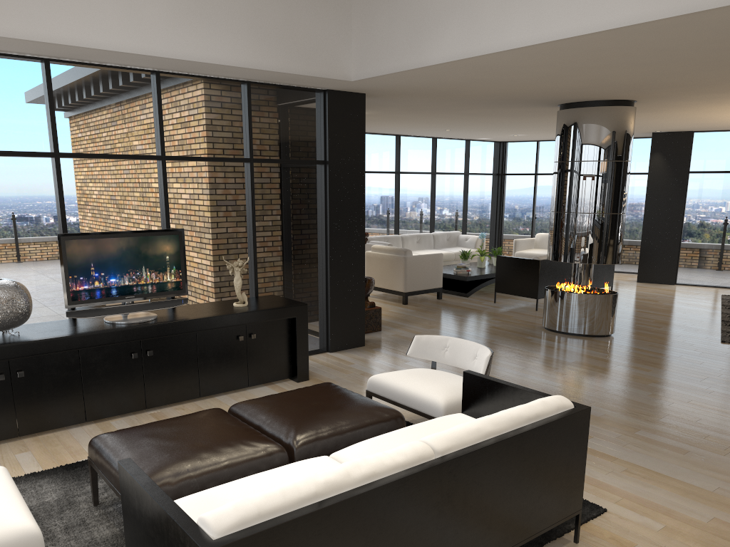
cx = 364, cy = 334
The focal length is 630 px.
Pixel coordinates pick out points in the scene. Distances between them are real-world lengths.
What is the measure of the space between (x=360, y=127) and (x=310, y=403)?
377cm

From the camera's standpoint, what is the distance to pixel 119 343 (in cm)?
487

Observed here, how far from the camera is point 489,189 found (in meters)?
14.1

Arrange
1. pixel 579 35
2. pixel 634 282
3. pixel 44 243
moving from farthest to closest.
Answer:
pixel 634 282 > pixel 44 243 > pixel 579 35

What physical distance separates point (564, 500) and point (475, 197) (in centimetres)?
1145

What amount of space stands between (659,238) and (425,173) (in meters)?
4.61

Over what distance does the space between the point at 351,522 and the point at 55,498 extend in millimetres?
2312

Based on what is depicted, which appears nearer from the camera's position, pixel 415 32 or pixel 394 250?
pixel 415 32

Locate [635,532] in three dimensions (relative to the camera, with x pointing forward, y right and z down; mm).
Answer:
(3374, 1450, 1066)

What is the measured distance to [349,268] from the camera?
22.6 ft

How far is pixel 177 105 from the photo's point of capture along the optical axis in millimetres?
5501

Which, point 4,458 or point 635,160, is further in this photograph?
point 635,160

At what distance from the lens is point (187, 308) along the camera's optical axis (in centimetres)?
553

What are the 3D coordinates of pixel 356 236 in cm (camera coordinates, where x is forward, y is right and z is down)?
(686, -9, -106)

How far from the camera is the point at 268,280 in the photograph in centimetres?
639

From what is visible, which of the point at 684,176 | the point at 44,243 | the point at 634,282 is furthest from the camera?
the point at 634,282

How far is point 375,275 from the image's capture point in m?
10.1

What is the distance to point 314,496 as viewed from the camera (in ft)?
7.08

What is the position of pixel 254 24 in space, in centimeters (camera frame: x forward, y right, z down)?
(512, -90, -252)

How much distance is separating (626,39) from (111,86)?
3.92 m

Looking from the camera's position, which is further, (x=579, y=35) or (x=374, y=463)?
(x=579, y=35)

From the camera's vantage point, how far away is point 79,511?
3.53 m

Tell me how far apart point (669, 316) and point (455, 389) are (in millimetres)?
5907
